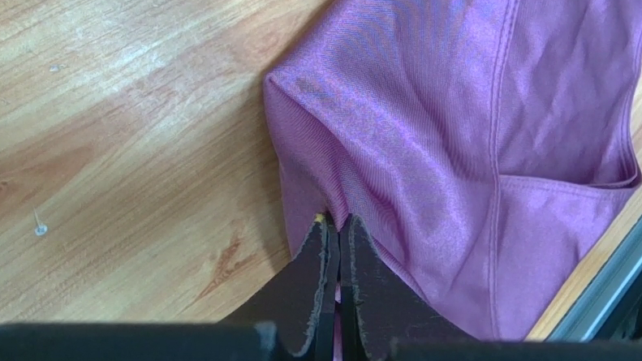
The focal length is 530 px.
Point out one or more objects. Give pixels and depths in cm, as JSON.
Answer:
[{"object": "napkin", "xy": [499, 102], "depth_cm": 24.9}]

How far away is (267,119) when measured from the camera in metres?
0.181

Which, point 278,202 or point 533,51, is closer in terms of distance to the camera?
point 278,202

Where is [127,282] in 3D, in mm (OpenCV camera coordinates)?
(-60, 31, 167)

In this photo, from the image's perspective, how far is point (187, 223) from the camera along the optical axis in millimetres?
174

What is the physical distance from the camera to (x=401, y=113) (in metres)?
0.213

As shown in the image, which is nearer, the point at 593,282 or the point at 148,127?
the point at 148,127

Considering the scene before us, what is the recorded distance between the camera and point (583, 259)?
352 mm

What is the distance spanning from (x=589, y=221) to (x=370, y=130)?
18.7cm

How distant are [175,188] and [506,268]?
196 millimetres

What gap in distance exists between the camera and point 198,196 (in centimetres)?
17.3

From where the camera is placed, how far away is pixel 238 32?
16.7cm

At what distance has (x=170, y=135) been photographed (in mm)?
163

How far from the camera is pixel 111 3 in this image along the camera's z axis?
14.4 cm

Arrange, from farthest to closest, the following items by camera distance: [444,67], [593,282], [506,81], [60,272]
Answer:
[593,282], [506,81], [444,67], [60,272]

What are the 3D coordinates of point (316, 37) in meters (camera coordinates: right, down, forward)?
(-0.002, -0.050, 0.182)

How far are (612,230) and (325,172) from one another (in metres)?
0.269

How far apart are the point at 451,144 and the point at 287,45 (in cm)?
9.8
